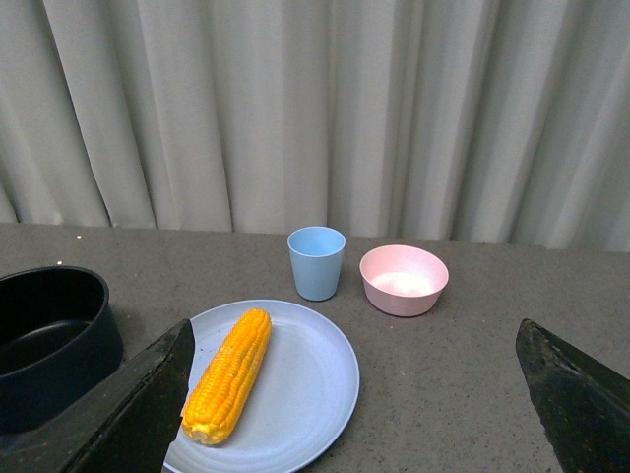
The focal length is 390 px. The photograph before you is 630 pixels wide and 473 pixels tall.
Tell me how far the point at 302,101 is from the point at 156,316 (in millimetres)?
373

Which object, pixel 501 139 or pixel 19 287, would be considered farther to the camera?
pixel 501 139

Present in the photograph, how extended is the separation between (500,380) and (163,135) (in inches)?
22.75

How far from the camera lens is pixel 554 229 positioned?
2.157 ft

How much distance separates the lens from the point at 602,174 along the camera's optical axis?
24.06 inches

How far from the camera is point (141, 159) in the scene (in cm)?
67.4

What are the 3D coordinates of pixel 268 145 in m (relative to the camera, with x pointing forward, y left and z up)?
(0.628, 0.076, 0.153)

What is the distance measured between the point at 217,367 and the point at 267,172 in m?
0.361

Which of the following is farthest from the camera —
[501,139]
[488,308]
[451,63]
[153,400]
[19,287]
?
[501,139]

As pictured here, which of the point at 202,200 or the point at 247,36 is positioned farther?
the point at 202,200

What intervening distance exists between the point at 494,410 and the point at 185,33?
23.91 inches

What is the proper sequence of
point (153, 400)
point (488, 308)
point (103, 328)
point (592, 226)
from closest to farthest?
point (153, 400), point (103, 328), point (488, 308), point (592, 226)

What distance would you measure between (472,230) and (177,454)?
579 millimetres

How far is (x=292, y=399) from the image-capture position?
0.404 m

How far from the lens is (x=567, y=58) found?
1.845 ft

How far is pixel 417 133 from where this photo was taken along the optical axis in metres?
0.643

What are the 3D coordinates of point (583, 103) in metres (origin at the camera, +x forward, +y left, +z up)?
(0.580, -0.400, 0.205)

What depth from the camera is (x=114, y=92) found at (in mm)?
597

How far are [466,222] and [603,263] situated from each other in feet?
0.729

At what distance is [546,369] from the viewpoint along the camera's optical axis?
0.086 meters

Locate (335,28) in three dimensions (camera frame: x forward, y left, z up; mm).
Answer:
(563, -28, 308)

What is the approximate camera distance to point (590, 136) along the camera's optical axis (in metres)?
0.580
